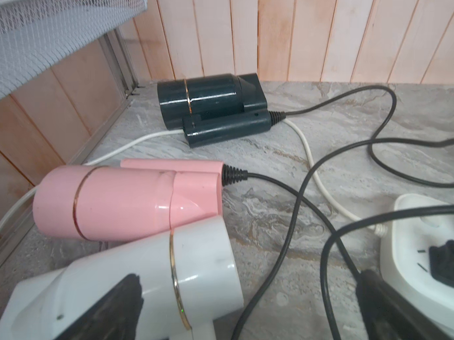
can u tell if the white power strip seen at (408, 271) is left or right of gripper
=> right
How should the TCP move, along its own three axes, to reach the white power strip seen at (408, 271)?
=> Right: 12.2 cm, then down: 6.3 cm, then forward: 5.2 cm.
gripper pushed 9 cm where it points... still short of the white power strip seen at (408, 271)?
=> No.
